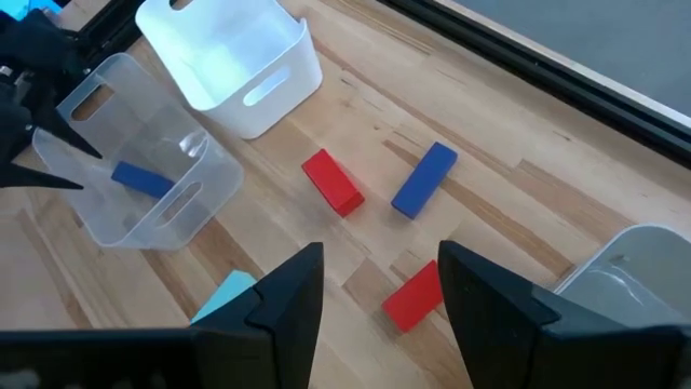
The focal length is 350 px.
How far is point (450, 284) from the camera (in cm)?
9.5
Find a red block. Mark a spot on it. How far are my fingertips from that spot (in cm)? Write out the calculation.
Where the fingertips would meet: at (386, 255), depth ≈ 10.9 cm
Red block: at (343, 198), depth ≈ 32.6 cm
Forward = object depth − fingertip depth = 32.6 − 10.9 = 21.7 cm
Right of the fingertips ≈ -1.9 cm
Down from the fingertips ≈ -1.6 cm
Distance = √(forward² + right² + down²) = √(21.7² + (-1.9)² + (-1.6)²) = 21.8 cm
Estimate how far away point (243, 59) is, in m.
0.446
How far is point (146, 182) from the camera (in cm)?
40.1
